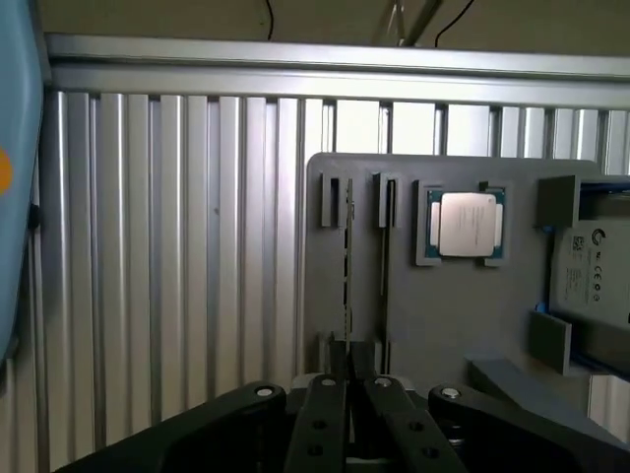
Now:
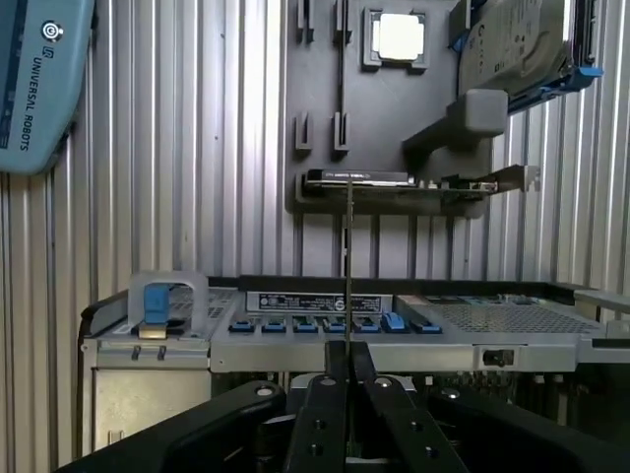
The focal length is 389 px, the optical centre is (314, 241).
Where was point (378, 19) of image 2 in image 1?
[438, 200]
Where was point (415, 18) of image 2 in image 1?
[491, 196]
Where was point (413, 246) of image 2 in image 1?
out of view
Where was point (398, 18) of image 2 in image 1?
[466, 198]
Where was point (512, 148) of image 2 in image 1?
hidden
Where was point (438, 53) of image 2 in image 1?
[521, 238]
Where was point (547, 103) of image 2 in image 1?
out of view
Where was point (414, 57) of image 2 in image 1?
[489, 253]
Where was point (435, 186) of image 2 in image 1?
out of view
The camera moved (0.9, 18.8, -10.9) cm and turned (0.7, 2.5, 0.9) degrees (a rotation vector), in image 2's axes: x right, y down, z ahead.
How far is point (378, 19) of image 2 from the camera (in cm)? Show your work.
In image 1: (438, 200)
Lens distortion: small
Corrected for the turn = (438, 200) rotated by (-0.7, -2.5, -0.9) degrees = (419, 204)
Parallax in y = 204 - 19 = 185 px
Pixels from centre = 204 - 241 = -37 px
Depth = (focal length × move down - pixels from centre × move ahead) / parallax = (389 × 18.8 - (-37) × (-10.9)) / 185 = (7313.2 - 403.3) / 185 = 6909.9 / 185 = 37.4 cm
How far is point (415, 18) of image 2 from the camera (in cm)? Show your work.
In image 1: (491, 196)
Lens distortion: small
Corrected for the turn = (491, 196) rotated by (-0.7, -2.5, -0.9) degrees = (470, 199)
Parallax in y = 199 - 18 = 181 px
Pixels from centre = 199 - 241 = -42 px
Depth = (focal length × move down - pixels from centre × move ahead) / parallax = (389 × 18.8 - (-42) × (-10.9)) / 181 = (7313.2 - 457.8) / 181 = 6855.4 / 181 = 37.9 cm
